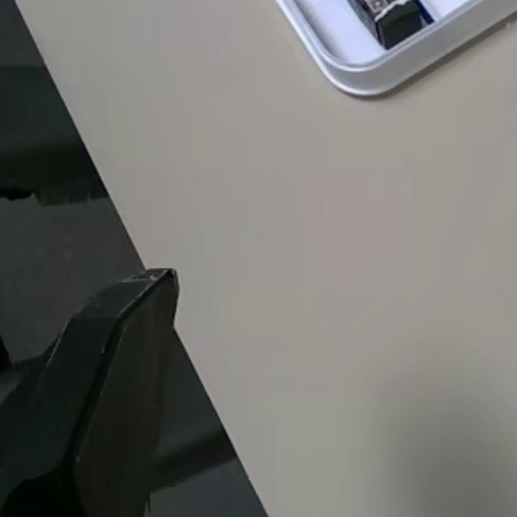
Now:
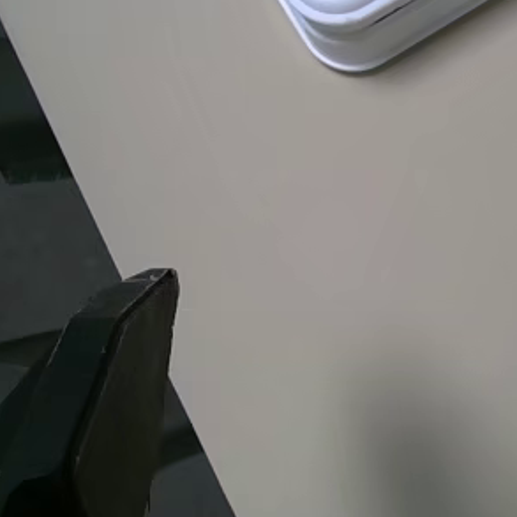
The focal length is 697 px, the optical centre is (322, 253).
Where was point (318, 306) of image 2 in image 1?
[337, 312]
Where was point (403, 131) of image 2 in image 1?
[413, 149]
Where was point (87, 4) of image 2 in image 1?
[119, 38]
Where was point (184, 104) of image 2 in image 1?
[210, 129]
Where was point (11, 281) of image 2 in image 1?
[42, 300]
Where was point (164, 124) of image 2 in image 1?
[193, 147]
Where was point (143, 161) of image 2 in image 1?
[174, 182]
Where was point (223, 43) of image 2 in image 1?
[245, 71]
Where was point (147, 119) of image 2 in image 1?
[176, 143]
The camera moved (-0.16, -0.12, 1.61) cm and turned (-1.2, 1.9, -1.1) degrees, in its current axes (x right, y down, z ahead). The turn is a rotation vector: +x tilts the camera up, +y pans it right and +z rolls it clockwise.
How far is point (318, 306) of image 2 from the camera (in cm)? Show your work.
In image 1: (337, 312)
Lens distortion: small
With the camera's turn undone = (337, 312) rotated by (1.2, -1.9, 1.1) degrees = (313, 297)
Disparity in y = 297 - 306 = -9 px, too small to triangulate
Estimated depth ≈ 20.0 cm
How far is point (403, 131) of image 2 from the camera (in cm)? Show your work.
In image 1: (413, 149)
Lens distortion: small
With the camera's turn undone = (413, 149) rotated by (1.2, -1.9, 1.1) degrees = (392, 136)
Disparity in x = 392 - 403 = -11 px
Pixels from centre = 392 - 322 = 70 px
Depth = (focal length · move right - pixels from centre · move ahead) / disparity = (697 · (-0.16) - 70 · 1.61) / (-11) = (-111.52 - 112.7) / (-11) = -224.22 / (-11) = 20.4 cm
